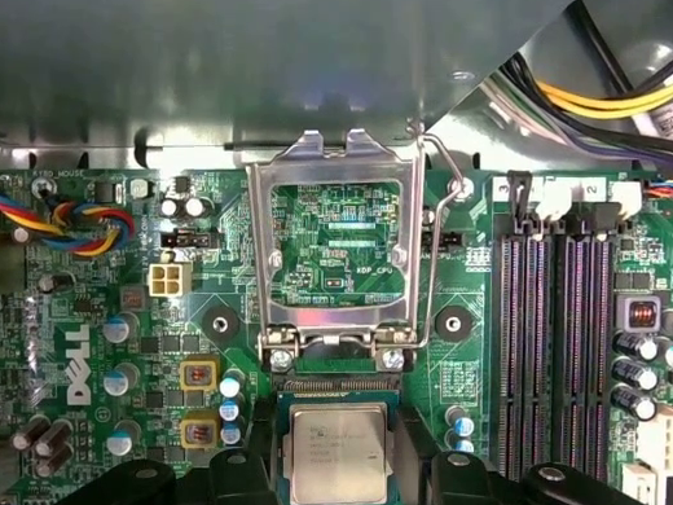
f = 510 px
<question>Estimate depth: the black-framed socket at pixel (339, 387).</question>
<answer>It's about 160 mm away.</answer>
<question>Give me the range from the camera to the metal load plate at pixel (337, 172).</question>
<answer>That's 141 mm.</answer>
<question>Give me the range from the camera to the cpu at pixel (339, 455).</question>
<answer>Around 157 mm.</answer>
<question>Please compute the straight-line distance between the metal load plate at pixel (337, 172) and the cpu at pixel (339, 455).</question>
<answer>That's roughly 86 mm.</answer>
